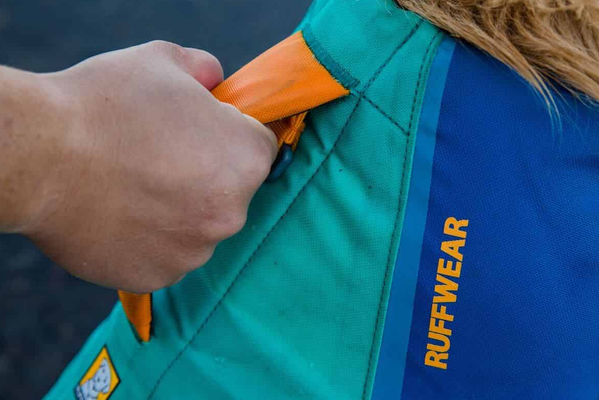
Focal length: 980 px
How much distance separates the camera from the logo patch located at (x=96, y=385) in inches? Tell me briefly. I'd estimate 16.6 in.
